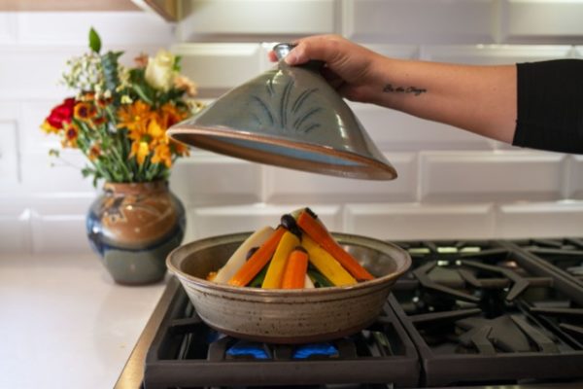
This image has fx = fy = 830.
Question: Judging by the image, how wide do you think the blue glazed vase near x=135, y=229 is?
Answer: 15.8cm

Question: which is deeper the blue glazed vase near x=135, y=229 or the orange carrot near x=331, y=246
Answer: the blue glazed vase

Question: How long is the orange carrot near x=331, y=246 at its longest point?
Answer: 12.4cm

